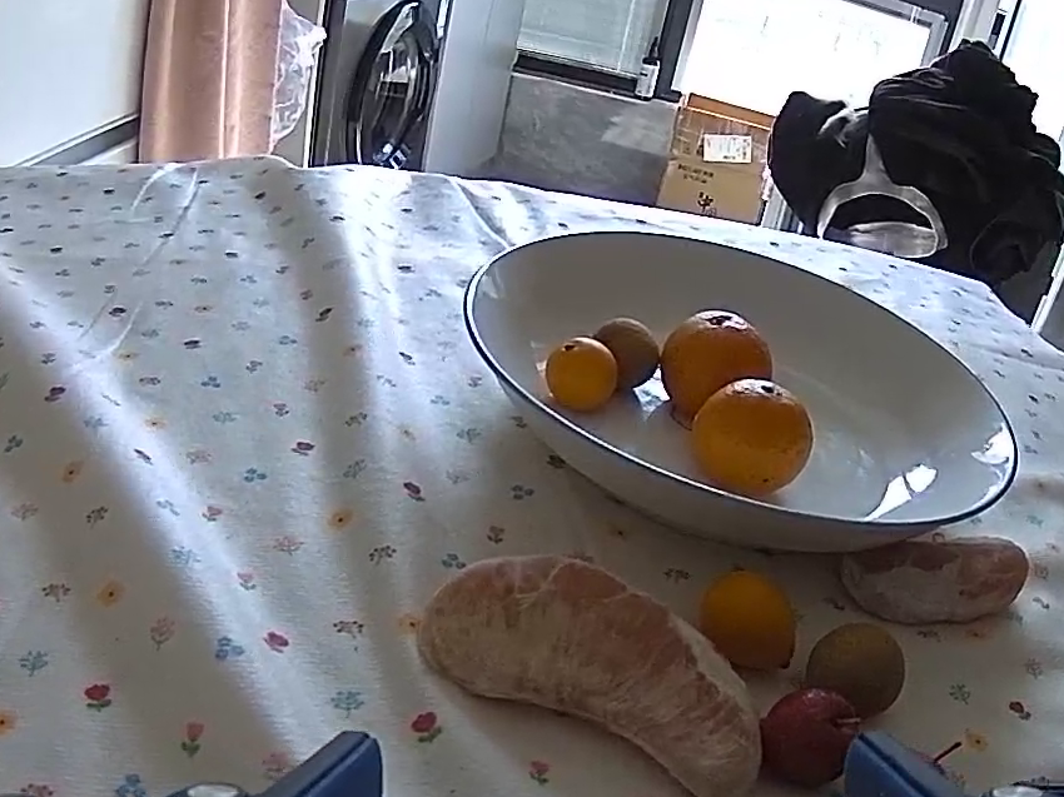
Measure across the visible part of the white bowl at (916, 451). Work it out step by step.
True size ~ 19.4 cm
Edges: (469, 285), (991, 502)
Apparent size = sqrt((991 - 469)**2 + (502 - 285)**2) = 565 px
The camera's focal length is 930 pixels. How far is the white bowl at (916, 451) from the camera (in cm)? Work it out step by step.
Distance = focal length * true size / apparent size = 930 * 19.4 / 565 = 31.9 cm
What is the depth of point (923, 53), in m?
2.48
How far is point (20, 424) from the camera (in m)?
0.26
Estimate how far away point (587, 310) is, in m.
0.37
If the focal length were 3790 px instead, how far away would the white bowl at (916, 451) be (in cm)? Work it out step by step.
Distance = focal length * true size / apparent size = 3790 * 19.4 / 565 = 130.1 cm
